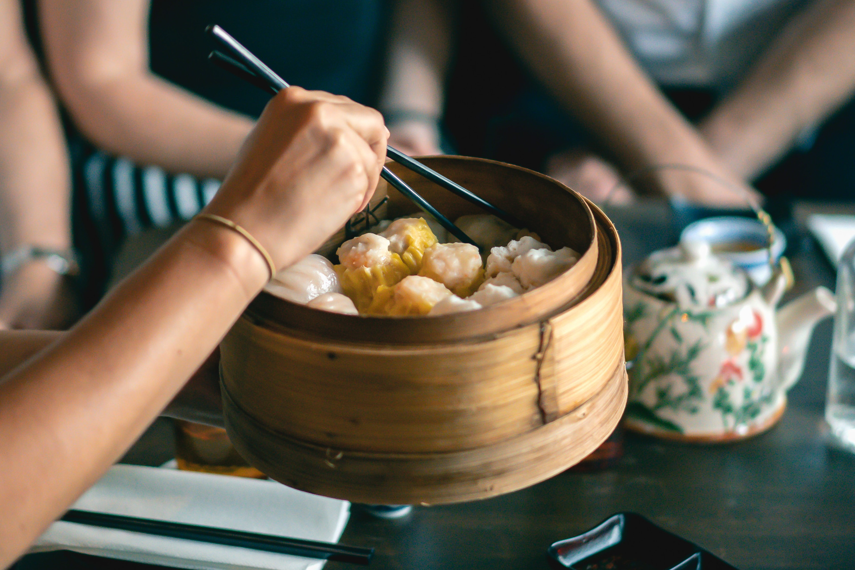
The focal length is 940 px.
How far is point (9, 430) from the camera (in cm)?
40.4
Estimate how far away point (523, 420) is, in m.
0.437
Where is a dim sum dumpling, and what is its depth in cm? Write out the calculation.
Pixel: (409, 296)
Opposite edges: (368, 307), (447, 289)
Size in the image = √((447 - 368)² + (307 - 289)²) = 81 px
True size ≈ 4.1 cm
Depth = focal length · true size / size in the image = 940 · 4.1 / 81 = 47.6 cm
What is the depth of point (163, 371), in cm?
41.9
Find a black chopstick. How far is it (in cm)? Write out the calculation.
Pixel: (282, 84)
Opposite edges: (205, 30), (480, 248)
Size in the image = √((480 - 205)² + (248 - 30)²) = 351 px
True size ≈ 17.7 cm
Depth = focal length · true size / size in the image = 940 · 17.7 / 351 = 47.4 cm
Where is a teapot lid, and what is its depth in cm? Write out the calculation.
Pixel: (691, 277)
Opposite edges: (635, 270), (748, 284)
Size in the image = √((748 - 635)² + (284 - 270)²) = 114 px
True size ≈ 8.5 cm
Depth = focal length · true size / size in the image = 940 · 8.5 / 114 = 70.1 cm
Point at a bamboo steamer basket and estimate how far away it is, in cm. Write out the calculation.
Pixel: (439, 368)
Opposite edges: (238, 447), (620, 296)
Size in the image = √((620 - 238)² + (447 - 296)²) = 411 px
True size ≈ 19.1 cm
Depth = focal length · true size / size in the image = 940 · 19.1 / 411 = 43.7 cm
